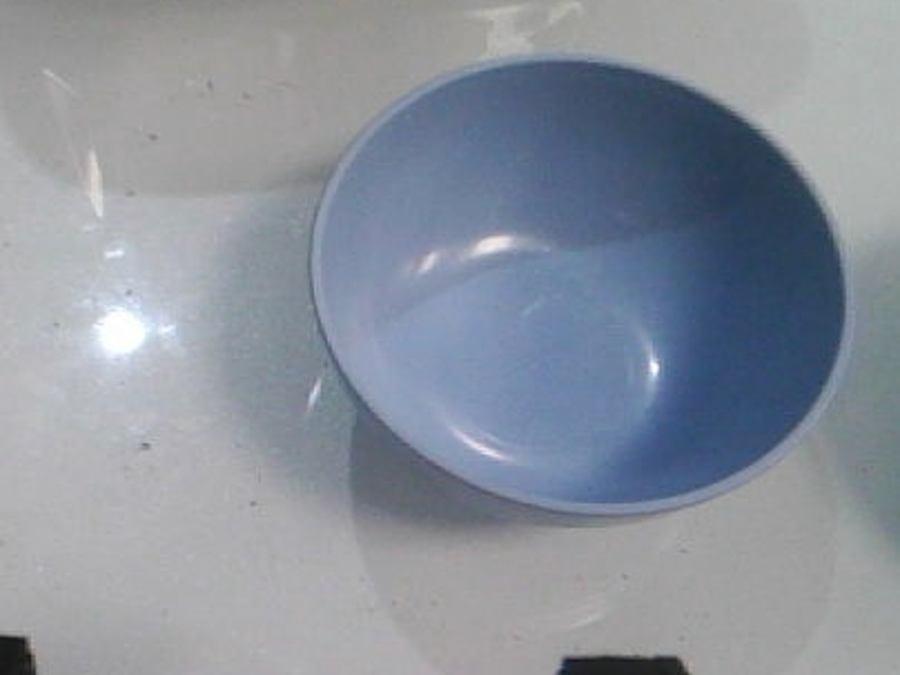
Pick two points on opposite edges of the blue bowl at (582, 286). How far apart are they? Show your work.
Actual span ~ 13.2 cm
Edges: (339, 165), (821, 406)
Apparent span = sqrt((821 - 339)**2 + (406 - 165)**2) = 539 px
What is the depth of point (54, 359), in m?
0.323
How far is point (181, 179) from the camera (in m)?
0.350
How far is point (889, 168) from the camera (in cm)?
35.3
